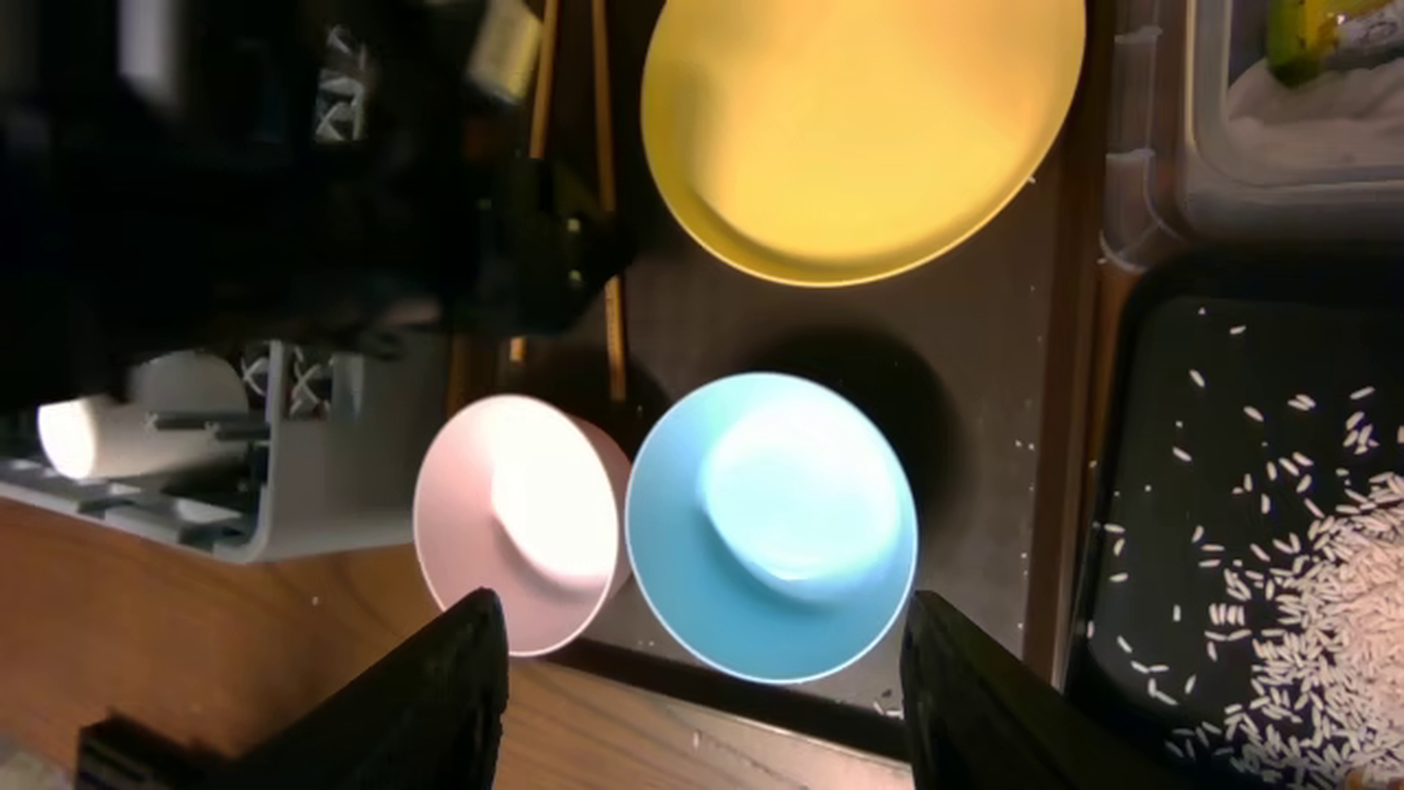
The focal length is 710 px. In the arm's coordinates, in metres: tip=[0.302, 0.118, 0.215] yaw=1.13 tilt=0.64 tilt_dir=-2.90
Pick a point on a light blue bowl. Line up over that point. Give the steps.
Light blue bowl: pixel (768, 508)
Where the gripper would land: (913, 509)
Gap right in the picture ≈ -0.067 m
Gap up in the picture ≈ -0.005 m
Picture right, in the arm's axes = (cos(yaw), sin(yaw)) = (cos(1.13), sin(1.13)) = (0.427, 0.904)
Picture up, in the arm's axes = (-sin(yaw), cos(yaw)) = (-0.904, 0.427)
Move = gap right * picture right + gap up * picture up = -0.067 * (0.427, 0.904) + (-0.005) * (-0.904, 0.427) = (-0.024, -0.063) m
Target = tip + move = (0.302, 0.118) + (-0.024, -0.063) = (0.278, 0.055) m
Distance to move = sqrt((-0.024)^2 + (-0.063)^2) = 0.067 m
Lined up before the move (within 0.02 m)? 0.067 >= 0.02, so no
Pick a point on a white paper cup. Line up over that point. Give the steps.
White paper cup: pixel (99, 439)
Where the gripper would land: (913, 509)
Gap right in the picture ≈ -0.423 m
Gap up in the picture ≈ 0.022 m
Picture right, in the arm's axes = (cos(yaw), sin(yaw)) = (cos(1.13), sin(1.13)) = (0.427, 0.904)
Picture up, in the arm's axes = (-sin(yaw), cos(yaw)) = (-0.904, 0.427)
Move = gap right * picture right + gap up * picture up = -0.423 * (0.427, 0.904) + 0.022 * (-0.904, 0.427) = (-0.201, -0.373) m
Target = tip + move = (0.302, 0.118) + (-0.201, -0.373) = (0.101, -0.255) m
Distance to move = sqrt((-0.201)^2 + (-0.373)^2) = 0.424 m
Lined up before the move (within 0.02 m)? 0.424 >= 0.02, so no
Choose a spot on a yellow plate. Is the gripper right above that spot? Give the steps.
Yellow plate: pixel (856, 117)
Where the gripper would land: (913, 509)
Gap right in the picture ≈ -0.026 m
Gap up in the picture ≈ 0.166 m
Picture right, in the arm's axes = (cos(yaw), sin(yaw)) = (cos(1.13), sin(1.13)) = (0.427, 0.904)
Picture up, in the arm's axes = (-sin(yaw), cos(yaw)) = (-0.904, 0.427)
Move = gap right * picture right + gap up * picture up = -0.026 * (0.427, 0.904) + 0.166 * (-0.904, 0.427) = (-0.161, 0.047) m
Target = tip + move = (0.302, 0.118) + (-0.161, 0.047) = (0.141, 0.165) m
Distance to move = sqrt((-0.161)^2 + 0.047^2) = 0.168 m
Lined up (within 0.02 m)? 0.168 >= 0.02, so no
